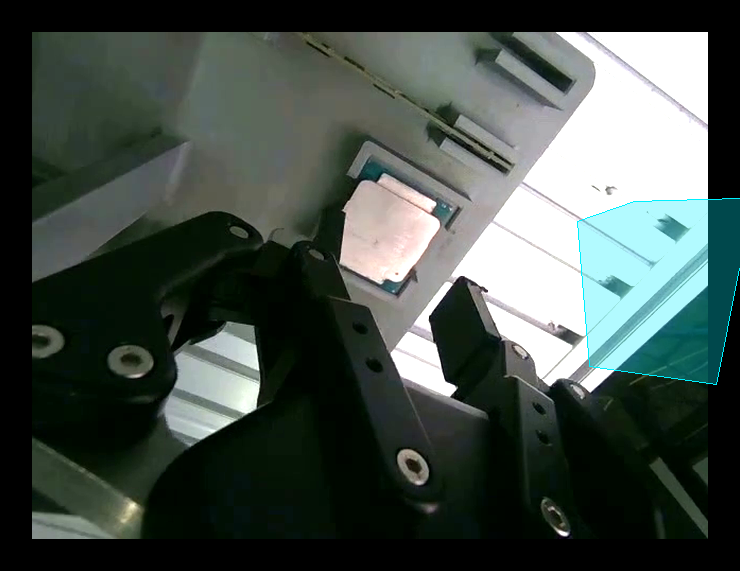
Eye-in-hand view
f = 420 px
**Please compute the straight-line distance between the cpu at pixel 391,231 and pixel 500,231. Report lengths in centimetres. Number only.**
6.2

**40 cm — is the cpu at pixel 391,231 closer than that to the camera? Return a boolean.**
true

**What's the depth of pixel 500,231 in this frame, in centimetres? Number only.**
21.7

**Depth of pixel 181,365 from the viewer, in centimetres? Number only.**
25.8

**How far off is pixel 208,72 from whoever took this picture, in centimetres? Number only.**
17.3

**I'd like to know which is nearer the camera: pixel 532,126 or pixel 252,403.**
pixel 532,126

